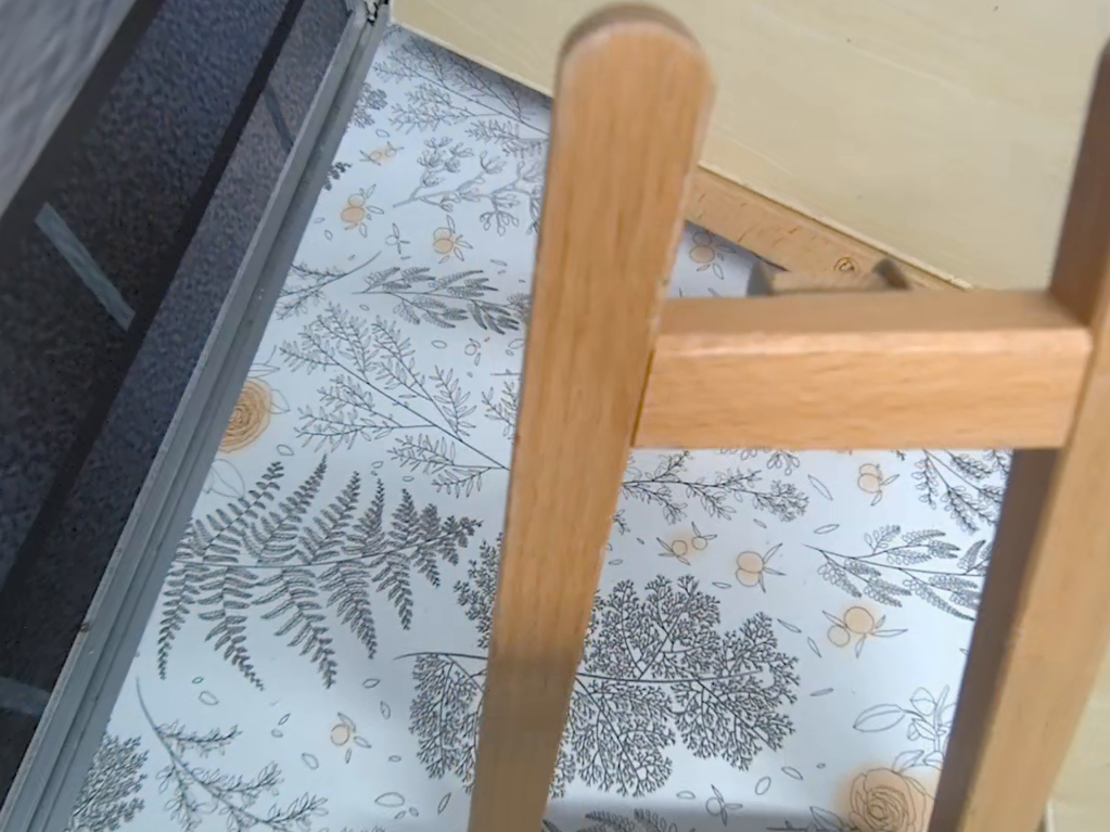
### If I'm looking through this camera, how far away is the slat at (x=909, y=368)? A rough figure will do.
10 centimetres

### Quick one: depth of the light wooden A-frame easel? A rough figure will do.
10 centimetres

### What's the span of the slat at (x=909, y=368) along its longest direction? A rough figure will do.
6 centimetres

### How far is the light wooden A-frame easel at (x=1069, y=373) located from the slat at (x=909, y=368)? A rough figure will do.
2 centimetres

